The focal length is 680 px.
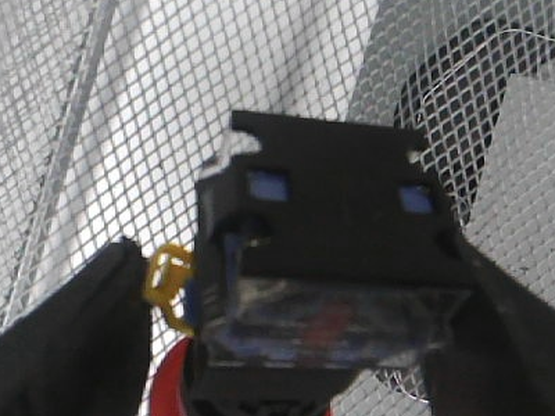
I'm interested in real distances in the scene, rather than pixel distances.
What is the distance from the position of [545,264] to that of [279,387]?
11.1 centimetres

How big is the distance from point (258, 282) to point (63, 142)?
17.5 cm

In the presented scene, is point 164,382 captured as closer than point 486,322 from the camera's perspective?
No

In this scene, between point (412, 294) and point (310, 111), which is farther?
point (310, 111)

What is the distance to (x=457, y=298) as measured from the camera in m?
0.101

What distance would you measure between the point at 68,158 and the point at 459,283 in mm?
184

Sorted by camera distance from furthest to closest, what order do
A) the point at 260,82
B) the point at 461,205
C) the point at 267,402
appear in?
the point at 260,82
the point at 461,205
the point at 267,402

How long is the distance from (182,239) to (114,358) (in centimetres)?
16.1

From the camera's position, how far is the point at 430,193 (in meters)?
0.115

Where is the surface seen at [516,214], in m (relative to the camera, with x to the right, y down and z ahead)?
(0.072, 0.002, 0.206)

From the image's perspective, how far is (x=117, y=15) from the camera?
0.796 feet

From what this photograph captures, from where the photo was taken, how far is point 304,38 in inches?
9.87

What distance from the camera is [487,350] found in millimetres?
93

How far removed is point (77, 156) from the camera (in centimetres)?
25.0

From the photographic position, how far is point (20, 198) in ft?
0.827

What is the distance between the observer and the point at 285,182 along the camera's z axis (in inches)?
4.28

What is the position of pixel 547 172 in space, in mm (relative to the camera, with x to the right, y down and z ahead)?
(79, -10, 199)

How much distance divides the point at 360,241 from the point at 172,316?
0.110ft

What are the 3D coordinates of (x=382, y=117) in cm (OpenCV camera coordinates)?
(4.0, -3.5, 25.7)

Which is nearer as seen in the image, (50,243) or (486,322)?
(486,322)

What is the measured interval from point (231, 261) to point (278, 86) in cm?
16.3

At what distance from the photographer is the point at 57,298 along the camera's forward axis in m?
0.097

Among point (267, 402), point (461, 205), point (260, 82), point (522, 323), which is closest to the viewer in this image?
point (522, 323)
